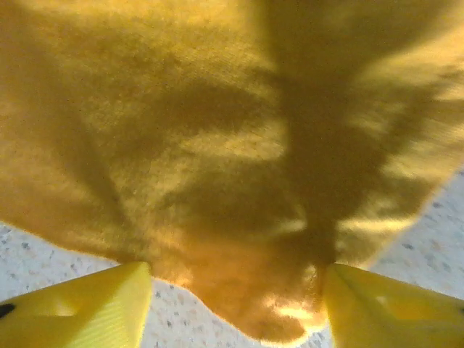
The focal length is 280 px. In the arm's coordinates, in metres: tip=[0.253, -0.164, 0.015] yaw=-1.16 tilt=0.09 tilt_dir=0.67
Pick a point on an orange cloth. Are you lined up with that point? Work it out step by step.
Orange cloth: pixel (218, 145)
Spot straight below the gripper: (235, 270)
Error right in the picture ~ -0.005 m
Error up in the picture ~ 0.044 m
Picture right, in the arm's axes = (cos(yaw), sin(yaw)) = (cos(-1.16), sin(-1.16)) = (0.399, -0.917)
Picture up, in the arm's axes = (-sin(yaw), cos(yaw)) = (0.917, 0.399)
Move = error right * picture right + error up * picture up = -0.005 * (0.399, -0.917) + 0.044 * (0.917, 0.399) = (0.038, 0.022) m
Target = tip + move = (0.253, -0.164) + (0.038, 0.022) = (0.291, -0.142) m
Length of the move = sqrt(0.038**2 + 0.022**2) = 0.044 m
Lined up (within 0.02 m)? 0.044 >= 0.02, so no
